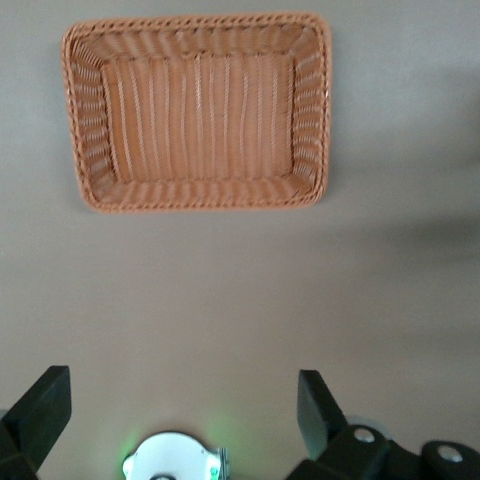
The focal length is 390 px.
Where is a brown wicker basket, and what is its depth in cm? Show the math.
Location: (198, 112)
Edge pixels: (69, 115), (329, 109)
Span in the image = √((329 - 69)² + (115 - 109)²) = 260 px
Actual span ≈ 34.3 cm
Distance = focal length · actual span / span in the image = 390 · 34.3 / 260 = 51.4 cm
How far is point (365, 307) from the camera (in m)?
0.65
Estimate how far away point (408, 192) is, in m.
0.59
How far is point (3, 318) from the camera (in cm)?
66.8
